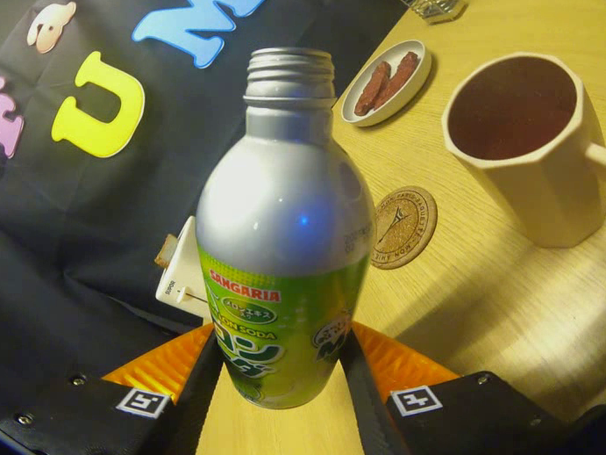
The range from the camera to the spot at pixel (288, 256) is 3.1 in.
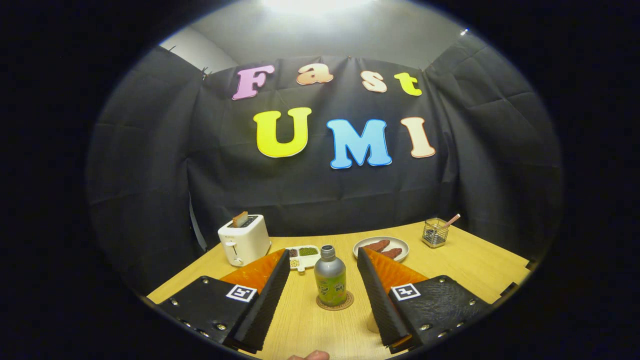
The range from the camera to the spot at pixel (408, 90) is 32.8 in.
